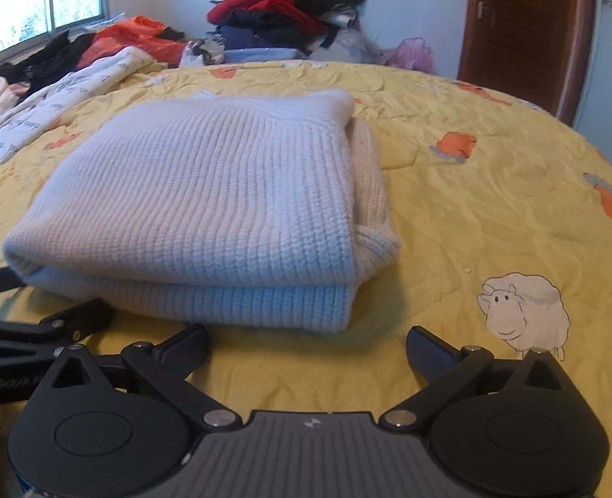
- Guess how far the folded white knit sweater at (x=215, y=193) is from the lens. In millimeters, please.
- About 144 millimeters from the camera.
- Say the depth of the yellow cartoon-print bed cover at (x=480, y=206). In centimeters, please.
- 22.9 centimeters or so.
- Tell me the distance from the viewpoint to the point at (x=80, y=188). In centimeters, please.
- Maybe 15.3 centimeters.
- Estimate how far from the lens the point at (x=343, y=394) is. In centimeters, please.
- Its depth is about 12.5 centimeters.
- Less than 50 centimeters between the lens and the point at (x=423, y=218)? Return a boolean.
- True
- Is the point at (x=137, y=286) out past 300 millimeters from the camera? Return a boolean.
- False
